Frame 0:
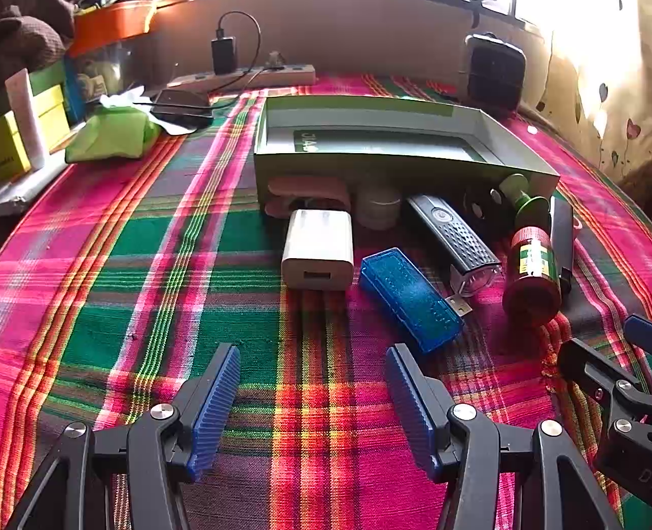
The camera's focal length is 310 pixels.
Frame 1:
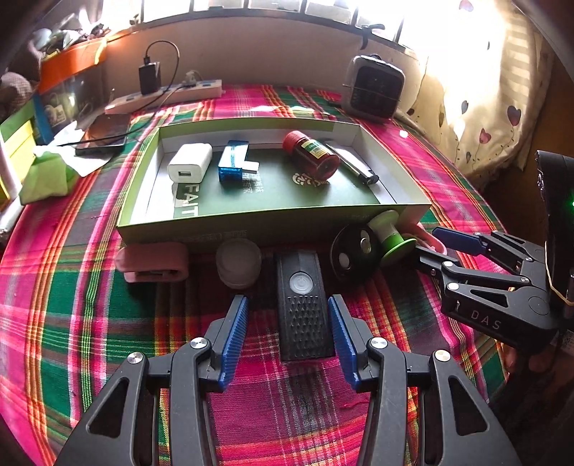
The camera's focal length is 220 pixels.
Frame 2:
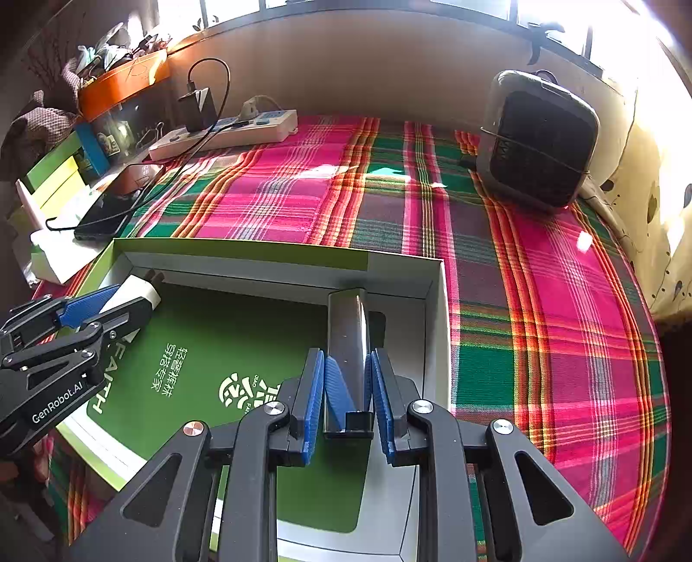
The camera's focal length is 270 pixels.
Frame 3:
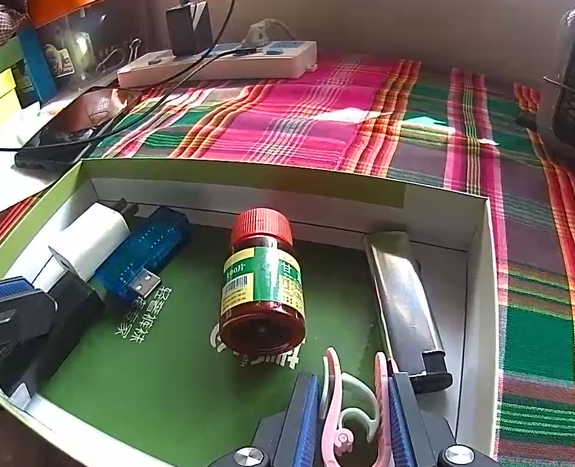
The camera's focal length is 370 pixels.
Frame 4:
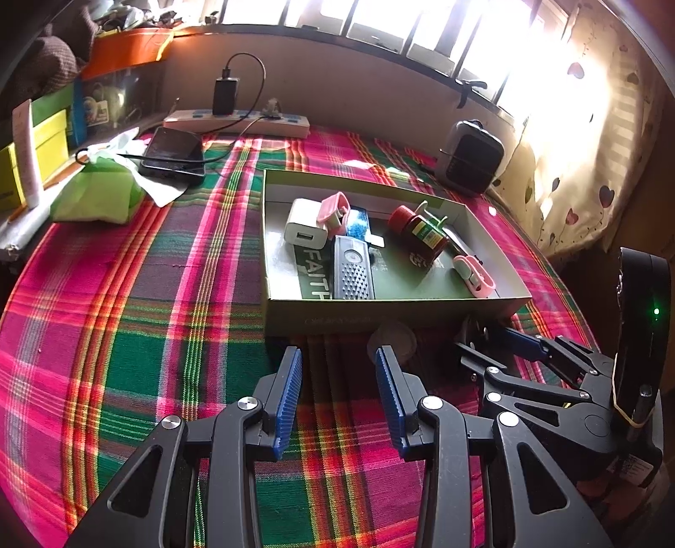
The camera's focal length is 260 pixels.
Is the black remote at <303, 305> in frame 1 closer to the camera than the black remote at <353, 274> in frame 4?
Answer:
yes
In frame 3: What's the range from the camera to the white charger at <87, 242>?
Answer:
17.7cm
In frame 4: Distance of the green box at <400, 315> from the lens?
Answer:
15.6cm
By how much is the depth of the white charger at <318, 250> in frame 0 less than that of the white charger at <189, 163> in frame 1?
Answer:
2.4cm
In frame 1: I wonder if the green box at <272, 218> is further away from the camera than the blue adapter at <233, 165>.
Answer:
no
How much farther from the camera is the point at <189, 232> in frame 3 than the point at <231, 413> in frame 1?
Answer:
10.6cm
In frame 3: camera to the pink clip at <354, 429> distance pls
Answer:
10.6cm
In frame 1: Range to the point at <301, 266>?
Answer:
12.5cm
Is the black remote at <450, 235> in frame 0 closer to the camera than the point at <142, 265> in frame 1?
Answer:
no
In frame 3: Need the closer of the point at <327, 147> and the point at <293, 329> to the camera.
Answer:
the point at <293, 329>
